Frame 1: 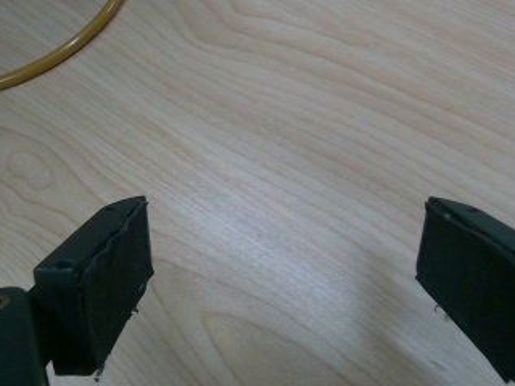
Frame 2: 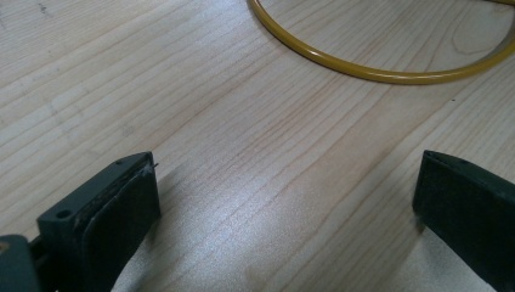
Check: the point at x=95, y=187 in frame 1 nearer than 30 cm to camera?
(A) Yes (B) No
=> (A)
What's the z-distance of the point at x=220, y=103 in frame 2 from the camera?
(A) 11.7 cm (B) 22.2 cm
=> (A)
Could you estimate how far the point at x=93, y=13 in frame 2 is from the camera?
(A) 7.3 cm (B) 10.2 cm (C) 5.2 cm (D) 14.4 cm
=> (D)
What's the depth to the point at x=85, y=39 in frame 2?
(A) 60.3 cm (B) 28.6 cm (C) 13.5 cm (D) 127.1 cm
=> (C)
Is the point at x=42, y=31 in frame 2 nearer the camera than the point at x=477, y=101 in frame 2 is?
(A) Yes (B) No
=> (B)
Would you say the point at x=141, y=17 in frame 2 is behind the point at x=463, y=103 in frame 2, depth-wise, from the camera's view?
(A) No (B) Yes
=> (B)
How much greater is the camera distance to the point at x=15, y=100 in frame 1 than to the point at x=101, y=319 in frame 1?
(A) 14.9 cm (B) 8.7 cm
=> (B)
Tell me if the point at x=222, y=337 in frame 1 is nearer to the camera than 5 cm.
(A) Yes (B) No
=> (B)
